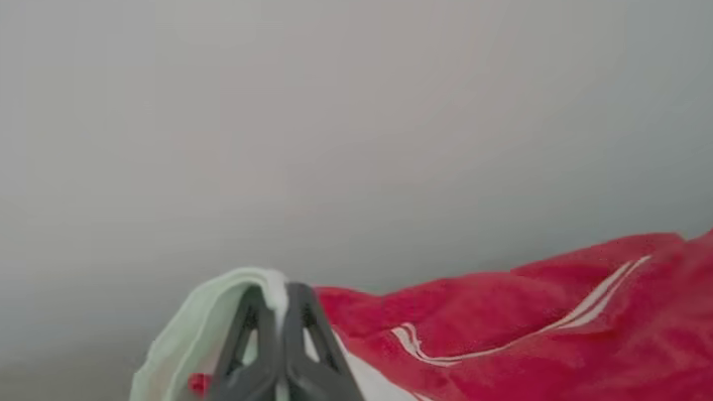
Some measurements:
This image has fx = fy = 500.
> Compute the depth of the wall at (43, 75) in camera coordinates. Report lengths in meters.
About 0.27 meters.
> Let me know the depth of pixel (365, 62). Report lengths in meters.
About 0.31 meters.
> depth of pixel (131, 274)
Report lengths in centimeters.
About 39 centimeters.
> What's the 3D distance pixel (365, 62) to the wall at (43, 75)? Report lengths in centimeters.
About 19 centimeters.
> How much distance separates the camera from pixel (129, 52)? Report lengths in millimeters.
About 270 millimeters.
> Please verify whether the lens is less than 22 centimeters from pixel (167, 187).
No.
